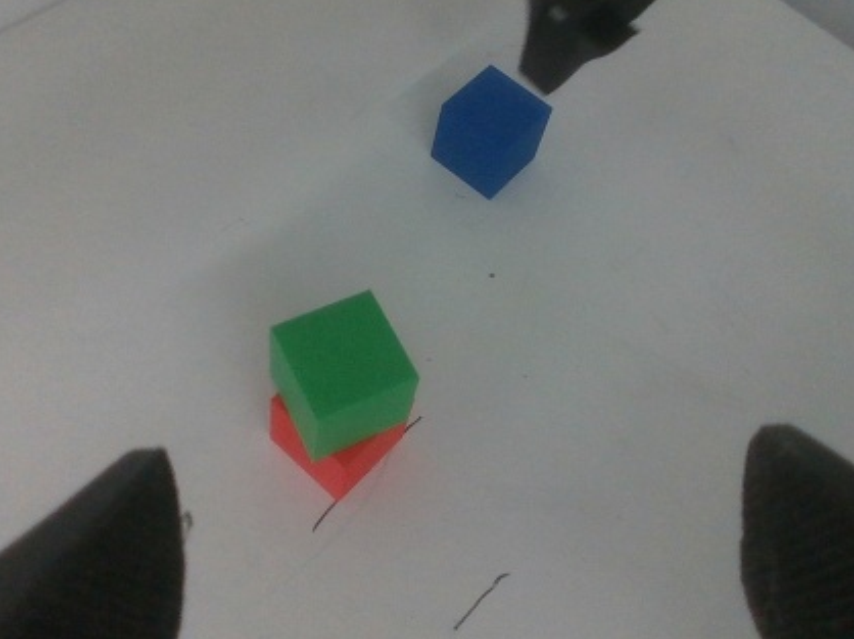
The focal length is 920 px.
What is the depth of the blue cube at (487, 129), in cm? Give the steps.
Physical span: about 6.8 cm
Opposite edges: (447, 99), (529, 160)
Span in the image = sqrt((529 - 447)^2 + (160 - 99)^2) = 102 px
Depth = focal length * physical span / span in the image = 920 * 6.8 / 102 = 61.3 cm
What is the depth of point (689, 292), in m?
0.59
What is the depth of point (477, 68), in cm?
68.7
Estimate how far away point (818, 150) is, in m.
0.68
